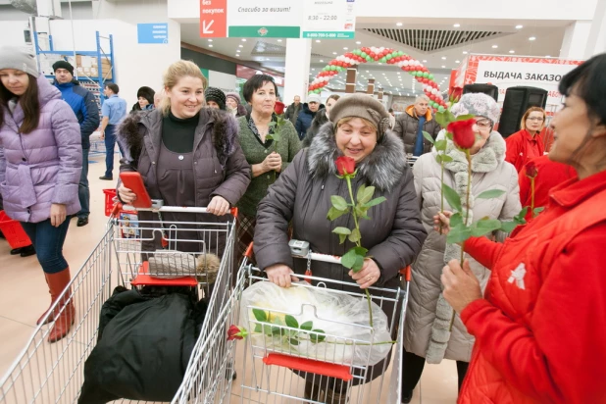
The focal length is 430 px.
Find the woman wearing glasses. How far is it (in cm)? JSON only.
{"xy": [527, 138], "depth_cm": 355.9}
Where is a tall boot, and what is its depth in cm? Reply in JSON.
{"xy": [62, 305], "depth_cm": 266.5}
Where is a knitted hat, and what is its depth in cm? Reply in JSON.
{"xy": [362, 111], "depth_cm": 177.4}
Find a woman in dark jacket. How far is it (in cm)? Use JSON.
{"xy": [313, 209], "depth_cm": 178.1}
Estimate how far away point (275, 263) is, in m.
1.654
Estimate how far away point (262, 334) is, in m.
1.498
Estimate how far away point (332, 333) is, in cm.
148.4
